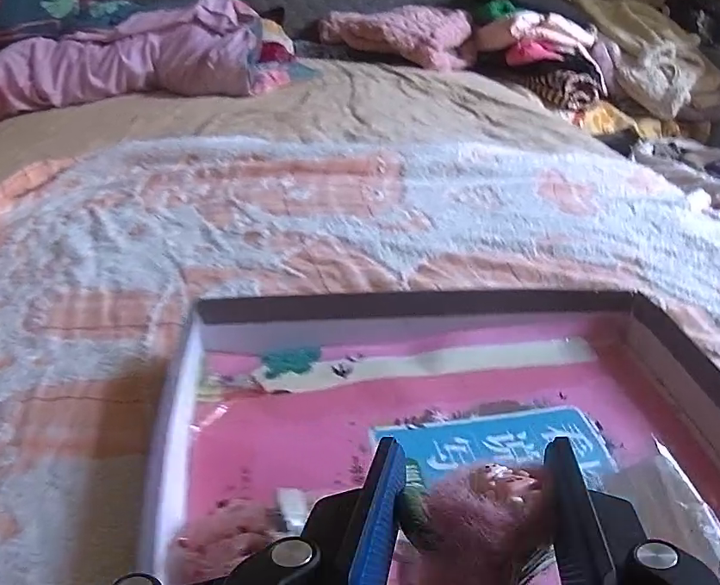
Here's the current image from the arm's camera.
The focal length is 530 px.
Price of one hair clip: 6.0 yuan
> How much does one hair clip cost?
6.0 yuan
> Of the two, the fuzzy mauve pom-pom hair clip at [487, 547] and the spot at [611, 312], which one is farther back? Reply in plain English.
I think the spot at [611, 312].
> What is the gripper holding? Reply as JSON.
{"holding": "fuzzy pinkish item"}
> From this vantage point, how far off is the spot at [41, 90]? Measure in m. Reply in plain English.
Approximately 1.000 metres.
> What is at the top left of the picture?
It is a bunched-up light purple cloth.
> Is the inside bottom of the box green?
No, it's mostly pink.
